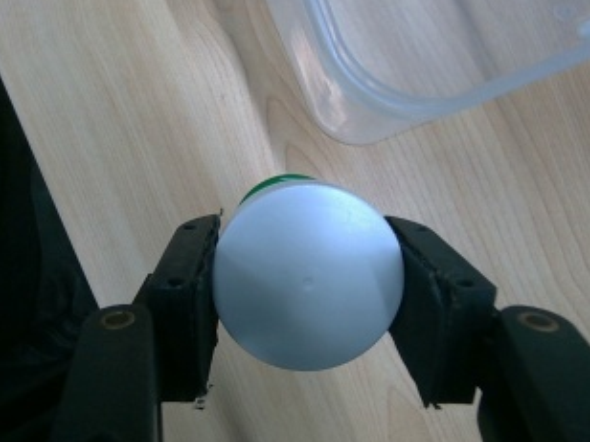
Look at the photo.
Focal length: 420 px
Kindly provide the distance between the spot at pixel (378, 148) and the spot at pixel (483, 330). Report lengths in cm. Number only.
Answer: 17.1
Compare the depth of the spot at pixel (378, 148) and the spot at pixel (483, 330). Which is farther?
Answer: spot at pixel (378, 148)
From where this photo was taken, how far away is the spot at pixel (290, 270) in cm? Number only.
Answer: 8.4
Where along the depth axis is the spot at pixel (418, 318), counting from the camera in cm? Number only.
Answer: 8.3
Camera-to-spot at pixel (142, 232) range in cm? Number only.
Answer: 22.6
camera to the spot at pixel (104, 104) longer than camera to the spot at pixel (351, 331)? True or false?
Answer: True.
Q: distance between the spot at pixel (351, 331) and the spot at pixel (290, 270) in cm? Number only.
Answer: 1.8
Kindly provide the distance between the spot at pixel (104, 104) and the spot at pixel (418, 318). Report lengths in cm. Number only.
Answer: 20.9
